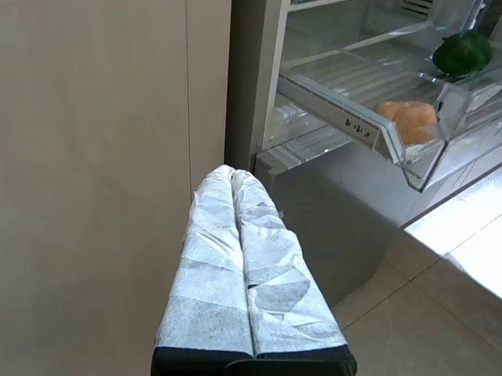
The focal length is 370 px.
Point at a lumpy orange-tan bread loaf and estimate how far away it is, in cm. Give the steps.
Pixel: (411, 114)
Edges: (406, 102), (406, 144)
Apparent size = 144 − 102 = 42 px
Real size ≈ 6.0 cm
Depth = focal length × real size / apparent size = 370 × 6.0 / 42 = 52.9 cm
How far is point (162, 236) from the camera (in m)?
0.673
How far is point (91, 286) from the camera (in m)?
0.648
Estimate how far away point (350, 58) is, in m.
0.696
